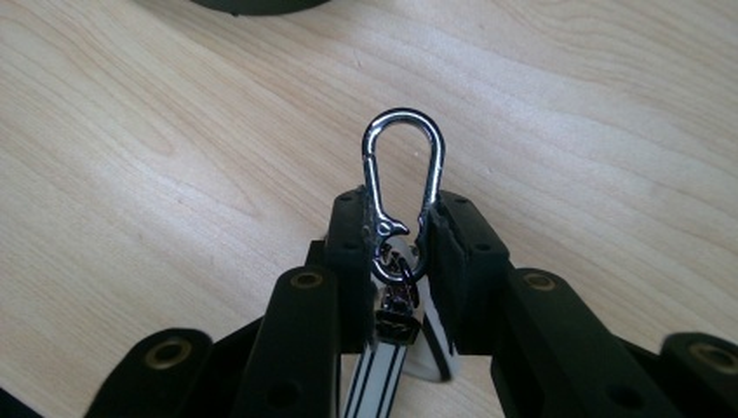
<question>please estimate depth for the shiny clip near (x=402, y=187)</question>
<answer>6.6 in</answer>
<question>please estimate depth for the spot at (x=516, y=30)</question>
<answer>6.5 in</answer>
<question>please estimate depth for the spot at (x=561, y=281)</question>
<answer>2.9 in</answer>
